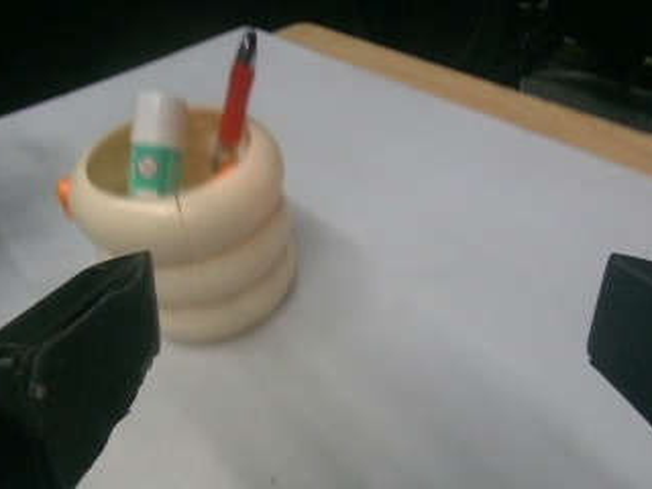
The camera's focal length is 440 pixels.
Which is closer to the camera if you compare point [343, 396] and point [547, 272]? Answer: Pretty sure it's point [343, 396].
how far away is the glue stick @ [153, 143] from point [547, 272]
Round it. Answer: Straight line: 24 cm.
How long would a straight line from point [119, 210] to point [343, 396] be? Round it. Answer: 14 cm
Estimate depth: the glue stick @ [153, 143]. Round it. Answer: Around 21 cm.
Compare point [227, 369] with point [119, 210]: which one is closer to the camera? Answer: I'd say point [119, 210].
